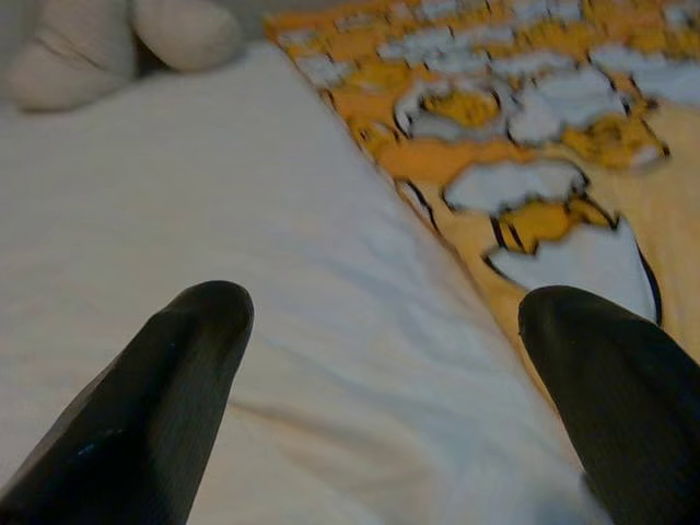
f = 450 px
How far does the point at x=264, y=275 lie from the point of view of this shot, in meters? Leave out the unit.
0.417
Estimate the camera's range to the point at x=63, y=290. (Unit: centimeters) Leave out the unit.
44.6
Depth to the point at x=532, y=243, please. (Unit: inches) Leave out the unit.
14.8
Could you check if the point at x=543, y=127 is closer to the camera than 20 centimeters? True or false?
False.
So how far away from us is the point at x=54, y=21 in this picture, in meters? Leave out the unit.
0.851
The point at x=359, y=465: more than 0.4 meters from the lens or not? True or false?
False.
